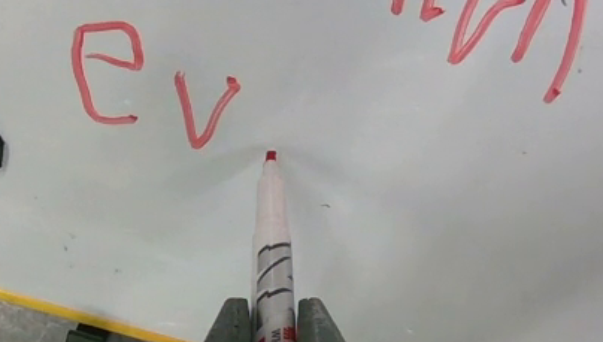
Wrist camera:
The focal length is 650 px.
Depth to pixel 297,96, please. 0.186 metres
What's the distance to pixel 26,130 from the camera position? 0.202 metres
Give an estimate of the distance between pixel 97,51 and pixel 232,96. 0.040 metres
